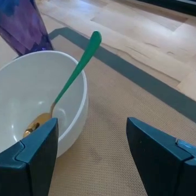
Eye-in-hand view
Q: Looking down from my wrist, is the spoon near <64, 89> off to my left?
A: Yes.
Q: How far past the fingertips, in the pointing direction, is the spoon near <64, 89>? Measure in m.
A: 0.099 m.
